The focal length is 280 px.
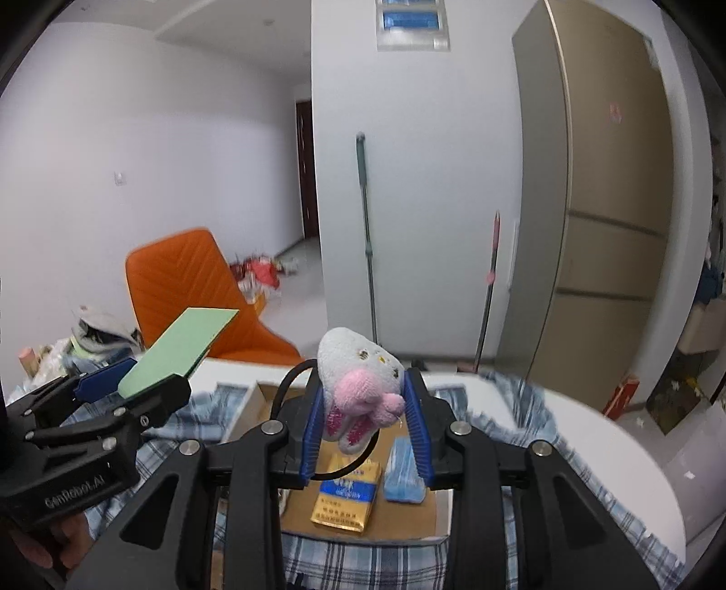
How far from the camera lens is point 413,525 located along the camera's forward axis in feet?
0.686

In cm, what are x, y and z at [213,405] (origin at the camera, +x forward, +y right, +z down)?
(35.3, -21.9, 15.2)

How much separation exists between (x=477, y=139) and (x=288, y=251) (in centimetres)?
309.0

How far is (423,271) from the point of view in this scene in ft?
4.310

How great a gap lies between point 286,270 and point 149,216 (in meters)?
1.641

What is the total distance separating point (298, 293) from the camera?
2511 millimetres

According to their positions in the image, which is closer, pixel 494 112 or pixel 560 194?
pixel 560 194

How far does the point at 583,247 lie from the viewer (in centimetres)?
64.2

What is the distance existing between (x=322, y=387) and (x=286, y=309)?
7.304 feet

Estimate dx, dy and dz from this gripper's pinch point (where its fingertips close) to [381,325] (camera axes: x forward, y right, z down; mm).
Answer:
(1363, 106, 81)

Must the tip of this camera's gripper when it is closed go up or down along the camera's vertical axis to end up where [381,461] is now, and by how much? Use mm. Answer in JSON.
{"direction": "down", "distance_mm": 144}

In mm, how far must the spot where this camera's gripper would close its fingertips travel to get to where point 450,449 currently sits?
65

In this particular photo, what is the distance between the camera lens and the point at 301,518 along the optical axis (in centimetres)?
21.7

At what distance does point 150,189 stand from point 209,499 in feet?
7.071

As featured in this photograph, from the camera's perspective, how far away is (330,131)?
109.7cm

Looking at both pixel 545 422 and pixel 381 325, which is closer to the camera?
pixel 545 422

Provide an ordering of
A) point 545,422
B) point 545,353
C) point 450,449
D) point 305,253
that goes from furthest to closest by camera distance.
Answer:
1. point 305,253
2. point 545,353
3. point 545,422
4. point 450,449

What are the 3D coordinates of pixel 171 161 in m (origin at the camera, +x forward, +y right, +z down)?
(1.547, -1.437, -1.074)

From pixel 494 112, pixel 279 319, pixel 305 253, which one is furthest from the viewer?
pixel 305 253

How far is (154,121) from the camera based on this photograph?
1.250m

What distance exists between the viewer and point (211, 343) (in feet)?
0.503

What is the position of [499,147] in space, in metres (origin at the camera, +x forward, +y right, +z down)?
(0.976, 0.606, -0.684)

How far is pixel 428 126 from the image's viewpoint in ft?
3.312

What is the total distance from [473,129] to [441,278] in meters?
0.726

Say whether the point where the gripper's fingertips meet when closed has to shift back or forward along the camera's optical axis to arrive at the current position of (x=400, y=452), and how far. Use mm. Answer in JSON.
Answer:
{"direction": "forward", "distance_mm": 141}

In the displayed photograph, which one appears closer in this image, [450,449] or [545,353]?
[450,449]

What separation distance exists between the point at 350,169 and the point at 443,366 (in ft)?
3.754
